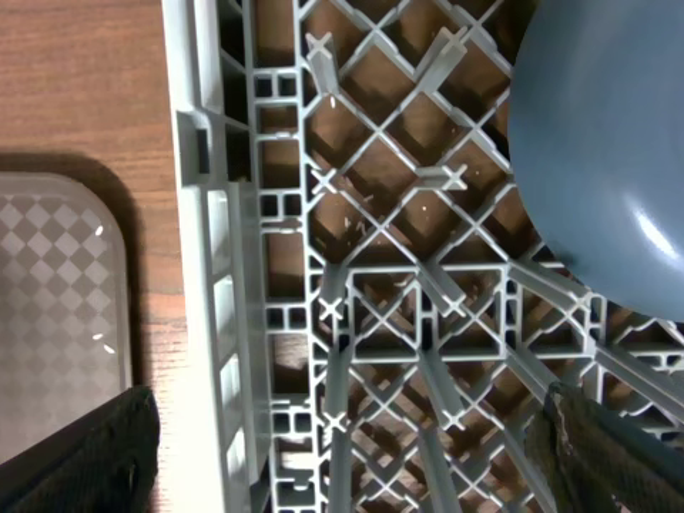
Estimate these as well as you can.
(1) Which object lies further away from the lens, the spot at [13, 274] or the spot at [609, 258]? Reply in plain English.
Solution: Looks like the spot at [13, 274].
(2) What's the range from the camera to the spot at [411, 268]? Reply in plain English.
Solution: Maybe 26.8 cm.
(3) distance the spot at [604, 402] and the spot at [411, 268]
Reply in plain English.
Solution: Close to 15.2 cm.
